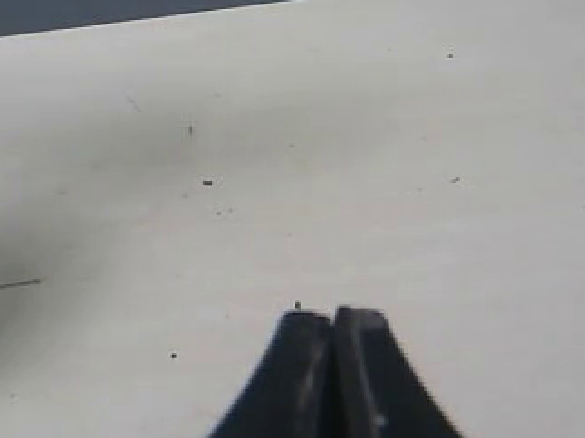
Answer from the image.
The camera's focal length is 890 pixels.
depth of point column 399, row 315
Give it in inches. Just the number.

15

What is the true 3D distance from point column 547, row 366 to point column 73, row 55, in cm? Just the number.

43

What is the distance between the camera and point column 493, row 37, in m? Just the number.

0.59

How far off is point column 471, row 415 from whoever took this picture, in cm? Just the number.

34

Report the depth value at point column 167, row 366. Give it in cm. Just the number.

39

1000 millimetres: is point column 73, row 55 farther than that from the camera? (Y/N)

N

